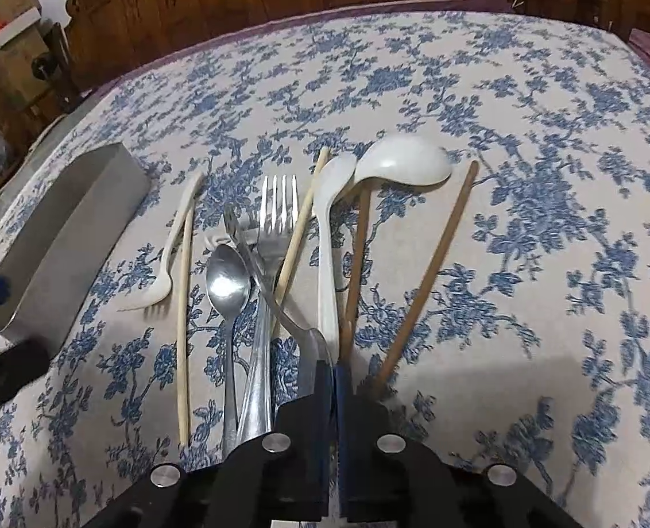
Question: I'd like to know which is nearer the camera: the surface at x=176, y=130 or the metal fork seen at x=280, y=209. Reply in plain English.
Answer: In the depth comparison of the surface at x=176, y=130 and the metal fork seen at x=280, y=209, the closer one is the metal fork seen at x=280, y=209.

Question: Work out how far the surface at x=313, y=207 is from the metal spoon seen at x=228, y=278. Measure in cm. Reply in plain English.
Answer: Going straight from the surface at x=313, y=207 to the metal spoon seen at x=228, y=278 covers 6.6 cm.

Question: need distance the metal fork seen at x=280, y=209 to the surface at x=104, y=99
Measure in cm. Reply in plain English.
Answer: Measured in 3D, the distance from the metal fork seen at x=280, y=209 to the surface at x=104, y=99 is 76.4 cm.

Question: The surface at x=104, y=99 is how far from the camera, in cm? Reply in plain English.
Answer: The distance between the lens and the surface at x=104, y=99 is 67.1 cm.

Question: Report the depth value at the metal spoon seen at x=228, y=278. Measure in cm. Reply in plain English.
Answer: The distance between the camera and the metal spoon seen at x=228, y=278 comes out to 19.8 cm.

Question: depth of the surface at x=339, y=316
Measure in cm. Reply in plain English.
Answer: Relative to the camera, the surface at x=339, y=316 sits at a depth of 18.1 cm.

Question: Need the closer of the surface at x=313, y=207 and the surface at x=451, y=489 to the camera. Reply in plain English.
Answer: Depth-wise, of the surface at x=313, y=207 and the surface at x=451, y=489, the nearer is the surface at x=451, y=489.

